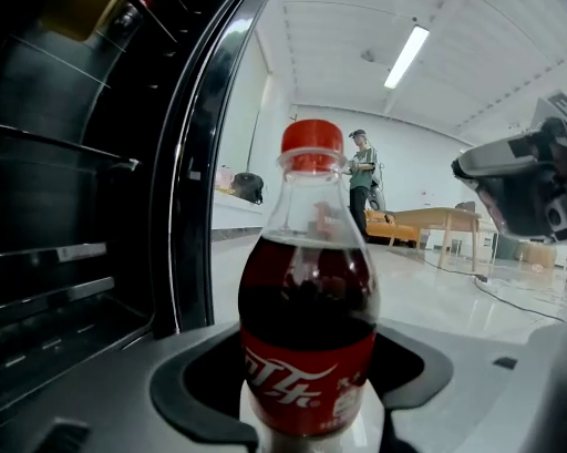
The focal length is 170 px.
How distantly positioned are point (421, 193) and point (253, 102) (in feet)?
11.26

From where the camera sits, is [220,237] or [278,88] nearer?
[220,237]

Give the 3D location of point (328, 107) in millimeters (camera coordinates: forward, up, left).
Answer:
(3072, 2524, -873)

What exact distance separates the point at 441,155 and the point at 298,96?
3379mm

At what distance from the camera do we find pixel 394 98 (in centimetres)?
224.4

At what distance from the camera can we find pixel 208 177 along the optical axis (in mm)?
213

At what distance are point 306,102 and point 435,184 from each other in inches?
126.97

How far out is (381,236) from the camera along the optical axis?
2.33 meters

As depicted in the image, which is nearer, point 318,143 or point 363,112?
point 318,143

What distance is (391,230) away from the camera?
228.3cm

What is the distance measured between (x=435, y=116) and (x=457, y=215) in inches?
135.74

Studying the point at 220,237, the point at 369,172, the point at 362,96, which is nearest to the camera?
the point at 220,237

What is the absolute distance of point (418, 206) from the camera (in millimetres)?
2747

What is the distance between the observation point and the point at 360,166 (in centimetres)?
214.3

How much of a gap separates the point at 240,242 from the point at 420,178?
11.884ft

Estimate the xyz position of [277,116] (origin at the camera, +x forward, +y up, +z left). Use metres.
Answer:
(2.397, 1.713, 0.128)

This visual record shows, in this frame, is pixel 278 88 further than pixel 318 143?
Yes

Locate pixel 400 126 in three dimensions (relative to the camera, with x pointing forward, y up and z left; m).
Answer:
(2.816, 2.224, -2.426)

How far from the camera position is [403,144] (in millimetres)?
2813

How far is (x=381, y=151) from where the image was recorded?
2.90m

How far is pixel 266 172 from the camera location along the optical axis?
2.27m

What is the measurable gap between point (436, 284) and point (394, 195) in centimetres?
288.4

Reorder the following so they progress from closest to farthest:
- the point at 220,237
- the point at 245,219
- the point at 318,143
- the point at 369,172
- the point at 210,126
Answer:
1. the point at 318,143
2. the point at 210,126
3. the point at 220,237
4. the point at 245,219
5. the point at 369,172
